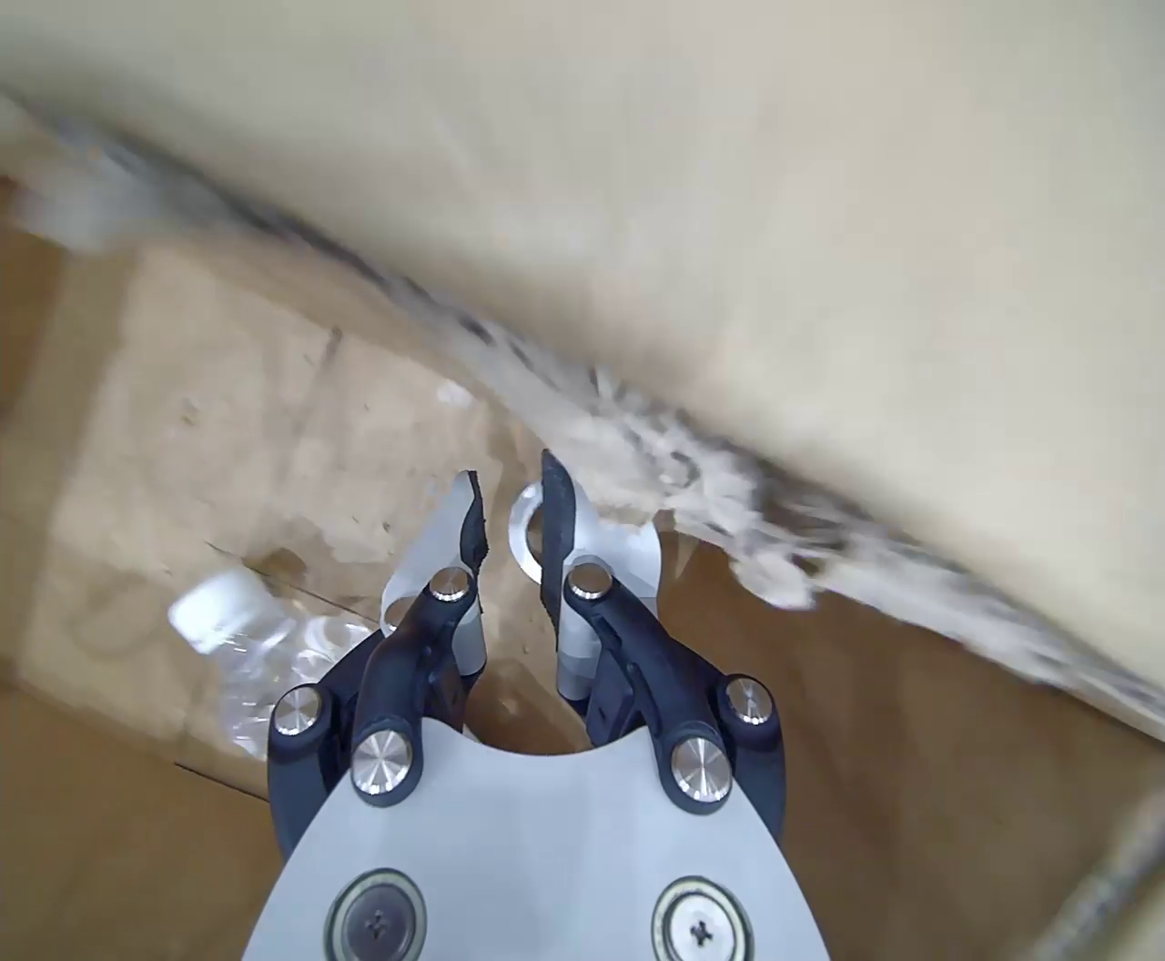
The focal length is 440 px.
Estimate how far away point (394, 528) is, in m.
0.19
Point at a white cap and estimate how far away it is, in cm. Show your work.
Position in the image: (216, 609)
Endpoints: (206, 580), (236, 633)
Size in pixels = √((236 - 206)² + (633 - 580)²) = 61 px
Real size ≈ 2.2 cm
Distance from the camera = focal length · real size / size in pixels = 440 · 2.2 / 61 = 15.9 cm
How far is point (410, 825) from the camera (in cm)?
5.6
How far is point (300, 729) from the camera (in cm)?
6.7
